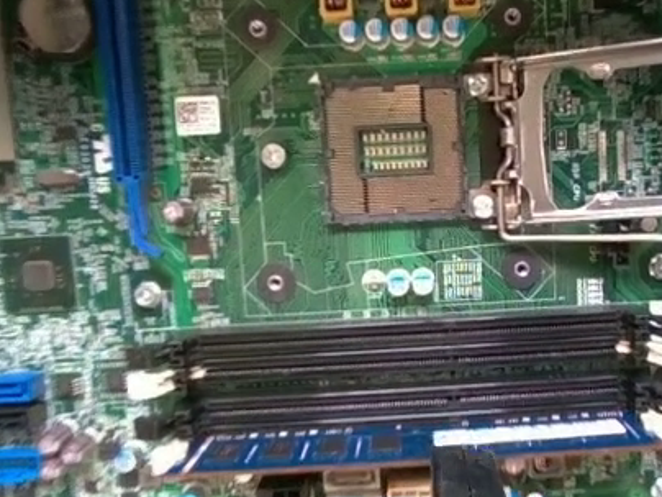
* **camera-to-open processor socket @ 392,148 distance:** 7.6in
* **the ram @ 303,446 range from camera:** 7.4in
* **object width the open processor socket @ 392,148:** 1.6in
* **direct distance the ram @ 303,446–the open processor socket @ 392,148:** 3.6in
